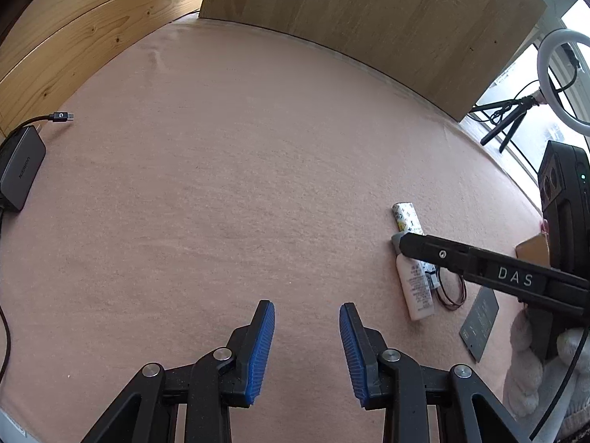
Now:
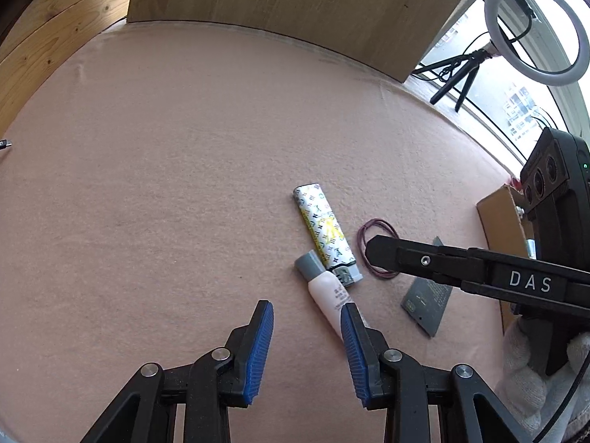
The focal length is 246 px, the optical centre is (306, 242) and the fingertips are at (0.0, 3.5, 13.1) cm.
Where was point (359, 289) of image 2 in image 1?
[432, 318]
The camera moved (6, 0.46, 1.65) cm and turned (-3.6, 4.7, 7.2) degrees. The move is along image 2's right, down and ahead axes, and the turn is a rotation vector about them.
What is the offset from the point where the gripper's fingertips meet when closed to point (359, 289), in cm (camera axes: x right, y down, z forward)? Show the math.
Same point in image 1: (432, 318)
Lens distortion: too large to triangulate
Depth by eye ≈ 18.0 cm
Right of the camera ≈ 4.0 cm
Down from the camera ≈ 3.6 cm
From the fingertips = (right, down, depth) - fingertips = (4.0, 3.6, 18.0) - (0.0, 3.5, 13.1) = (4.0, 0.1, 4.9) cm
Between the fingers? no
